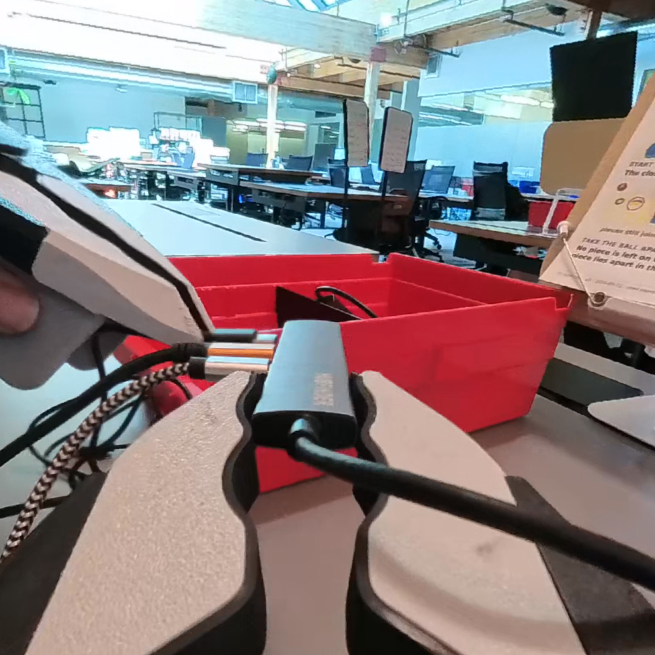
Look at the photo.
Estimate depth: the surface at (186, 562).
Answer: 71 millimeters
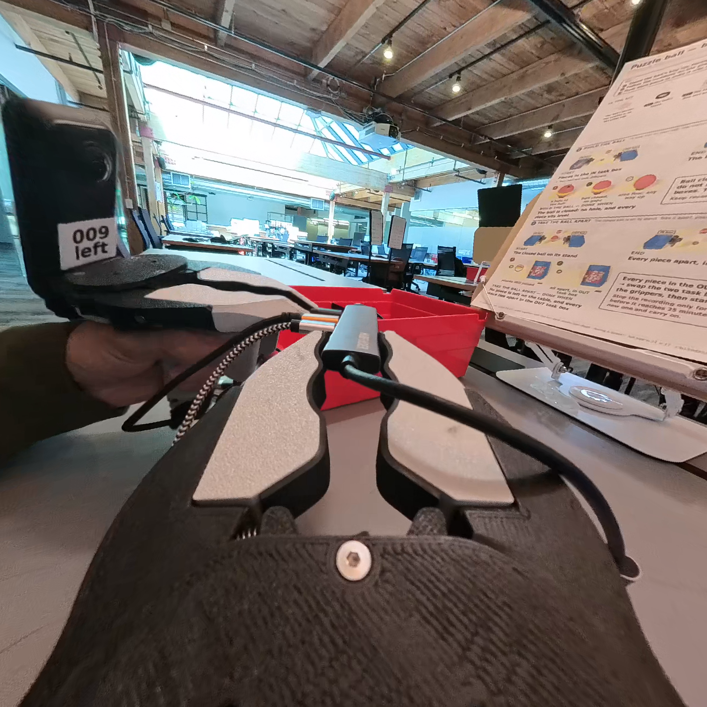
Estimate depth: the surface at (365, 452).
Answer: 265 millimeters
